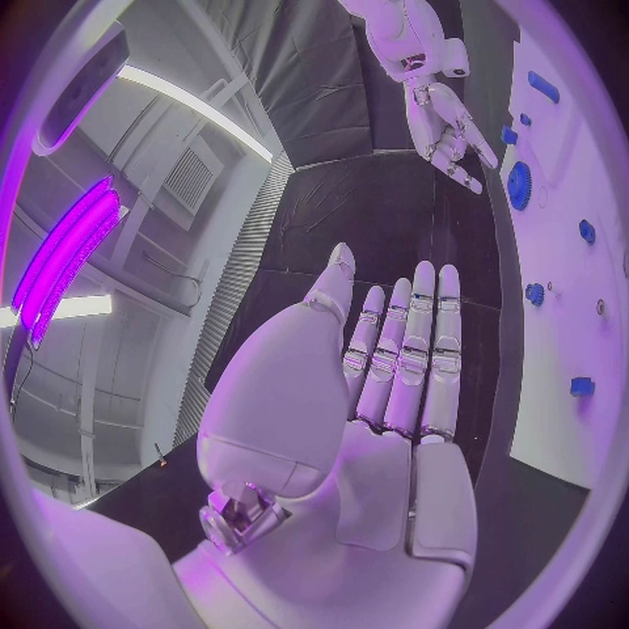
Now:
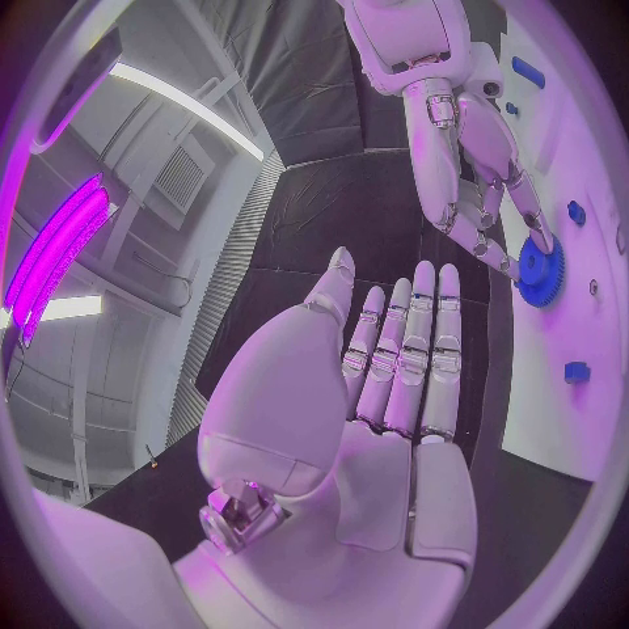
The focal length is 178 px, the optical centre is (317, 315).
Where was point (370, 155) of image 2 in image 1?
[379, 156]
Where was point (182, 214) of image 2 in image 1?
[192, 215]
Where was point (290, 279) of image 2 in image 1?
[299, 281]
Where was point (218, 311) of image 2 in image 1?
[226, 311]
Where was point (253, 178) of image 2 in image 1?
[262, 180]
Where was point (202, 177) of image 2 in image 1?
[211, 178]
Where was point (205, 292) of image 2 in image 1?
[214, 293]
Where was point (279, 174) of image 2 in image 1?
[288, 176]
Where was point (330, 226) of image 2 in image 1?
[340, 228]
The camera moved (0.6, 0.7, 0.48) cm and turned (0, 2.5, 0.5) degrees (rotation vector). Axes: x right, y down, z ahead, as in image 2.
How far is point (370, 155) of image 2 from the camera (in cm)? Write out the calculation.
Match in image 1: (379, 156)
Lens distortion: too large to triangulate
Estimated depth ≈ 93.9 cm
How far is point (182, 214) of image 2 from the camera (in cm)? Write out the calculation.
Match in image 1: (192, 215)
Lens distortion: too large to triangulate
Estimated depth ≈ 138.0 cm
